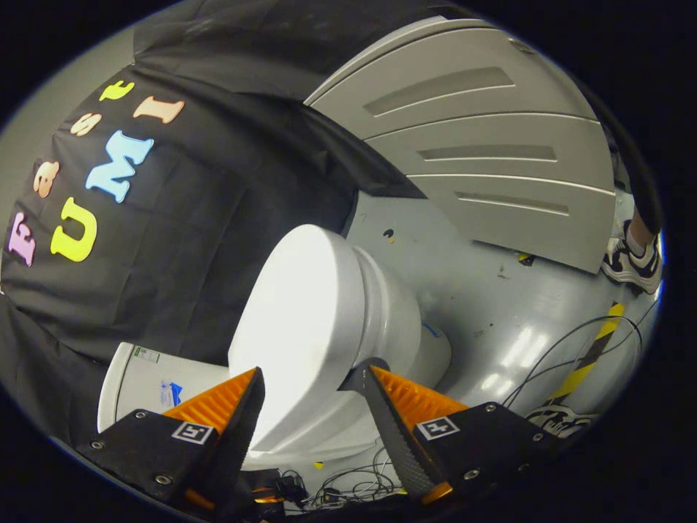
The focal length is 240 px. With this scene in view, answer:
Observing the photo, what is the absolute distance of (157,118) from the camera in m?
0.65

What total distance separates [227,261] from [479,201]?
106.4 cm

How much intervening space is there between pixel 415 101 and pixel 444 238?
679 millimetres

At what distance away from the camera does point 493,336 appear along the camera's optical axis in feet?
1.75

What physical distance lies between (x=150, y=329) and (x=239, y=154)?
1109 millimetres

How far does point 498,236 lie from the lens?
0.50 m

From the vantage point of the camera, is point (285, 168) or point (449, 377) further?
point (285, 168)

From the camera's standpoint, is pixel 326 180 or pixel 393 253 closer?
pixel 393 253

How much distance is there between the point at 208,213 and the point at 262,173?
14.15 inches

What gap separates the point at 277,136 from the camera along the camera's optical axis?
1.02m

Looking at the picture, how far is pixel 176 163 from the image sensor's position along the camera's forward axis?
803mm

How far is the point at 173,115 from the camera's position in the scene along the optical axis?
0.69 m

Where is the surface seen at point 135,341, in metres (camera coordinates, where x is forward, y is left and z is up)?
(0.739, 1.041, -0.468)

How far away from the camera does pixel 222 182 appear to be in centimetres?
96.4

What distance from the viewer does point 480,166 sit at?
0.30 meters

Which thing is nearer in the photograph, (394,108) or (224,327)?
(394,108)

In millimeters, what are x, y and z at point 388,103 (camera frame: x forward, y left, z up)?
(250, -65, 248)

